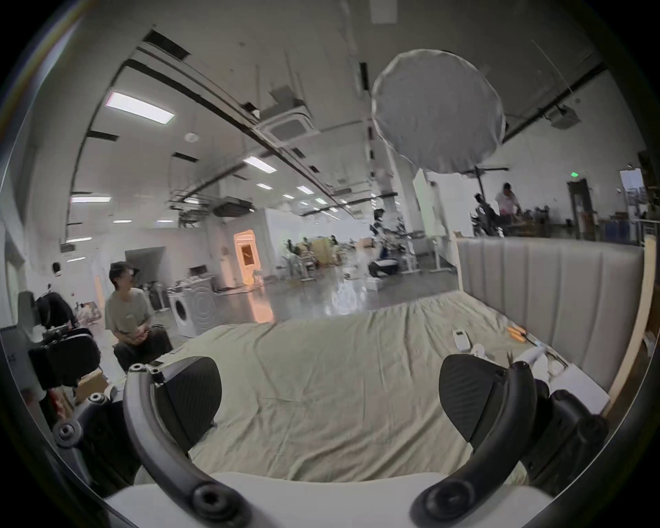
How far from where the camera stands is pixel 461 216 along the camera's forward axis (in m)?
2.52

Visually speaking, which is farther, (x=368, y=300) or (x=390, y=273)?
(x=390, y=273)

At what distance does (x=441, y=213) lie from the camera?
3578 millimetres

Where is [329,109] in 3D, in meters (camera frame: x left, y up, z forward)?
(0.029, 4.484, 4.520)

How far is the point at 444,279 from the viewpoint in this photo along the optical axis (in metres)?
2.98

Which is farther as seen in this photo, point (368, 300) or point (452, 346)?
point (368, 300)

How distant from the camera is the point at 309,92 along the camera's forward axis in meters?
3.72

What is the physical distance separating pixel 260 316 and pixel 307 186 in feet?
19.92

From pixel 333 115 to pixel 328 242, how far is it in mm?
4494

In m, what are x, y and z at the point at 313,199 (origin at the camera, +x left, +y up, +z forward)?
(0.690, 2.731, 7.876)

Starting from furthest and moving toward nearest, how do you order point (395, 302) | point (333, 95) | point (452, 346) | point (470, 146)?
point (333, 95) > point (395, 302) > point (470, 146) > point (452, 346)

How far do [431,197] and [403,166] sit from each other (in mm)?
2597

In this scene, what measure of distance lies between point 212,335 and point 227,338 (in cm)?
21.5

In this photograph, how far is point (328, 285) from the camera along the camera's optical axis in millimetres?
4875

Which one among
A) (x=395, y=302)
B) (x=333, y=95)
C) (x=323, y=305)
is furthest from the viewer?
(x=333, y=95)

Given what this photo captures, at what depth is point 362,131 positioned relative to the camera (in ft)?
19.26

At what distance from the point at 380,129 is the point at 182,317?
3475 mm

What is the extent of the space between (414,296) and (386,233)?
192.5 cm

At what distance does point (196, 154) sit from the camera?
4.77 meters

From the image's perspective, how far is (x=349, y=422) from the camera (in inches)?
16.17

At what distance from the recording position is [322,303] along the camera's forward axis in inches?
137.06

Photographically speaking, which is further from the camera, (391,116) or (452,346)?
(391,116)

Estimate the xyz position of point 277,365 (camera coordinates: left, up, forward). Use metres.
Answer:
(0.229, -0.442, 0.761)
